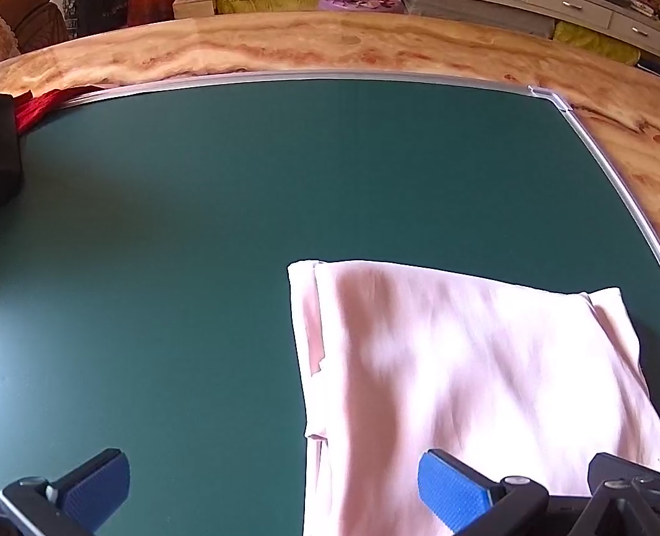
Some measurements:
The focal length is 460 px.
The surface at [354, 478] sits 20 centimetres from the camera.
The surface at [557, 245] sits 36 centimetres from the camera.
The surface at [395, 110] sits 46 centimetres from the camera.
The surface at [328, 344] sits 25 centimetres from the camera.
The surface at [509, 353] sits 26 centimetres from the camera.
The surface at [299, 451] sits 24 centimetres from the camera.
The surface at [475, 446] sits 22 centimetres from the camera.
